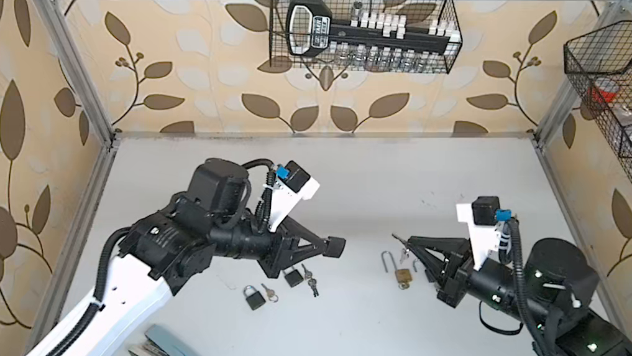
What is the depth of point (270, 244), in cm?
60.2
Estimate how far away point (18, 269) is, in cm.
89.4
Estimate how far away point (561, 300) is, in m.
0.513
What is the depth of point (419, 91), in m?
1.165
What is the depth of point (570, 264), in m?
0.509
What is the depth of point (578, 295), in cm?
48.7
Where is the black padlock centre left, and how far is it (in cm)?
(255, 299), 93.5 cm
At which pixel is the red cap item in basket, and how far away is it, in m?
(604, 90), 0.893 m
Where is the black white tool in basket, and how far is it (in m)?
(309, 27), 0.858 m
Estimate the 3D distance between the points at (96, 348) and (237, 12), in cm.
76.9
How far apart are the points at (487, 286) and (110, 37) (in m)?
0.936
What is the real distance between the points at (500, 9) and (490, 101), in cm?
26.7
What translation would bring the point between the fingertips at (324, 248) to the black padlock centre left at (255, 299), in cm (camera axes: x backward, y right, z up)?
-26.4, -12.4, -14.3
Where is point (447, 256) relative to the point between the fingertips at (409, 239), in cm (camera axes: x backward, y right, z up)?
5.4, 3.9, -1.5
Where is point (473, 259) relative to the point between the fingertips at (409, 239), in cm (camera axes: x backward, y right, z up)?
8.3, 6.3, -1.4
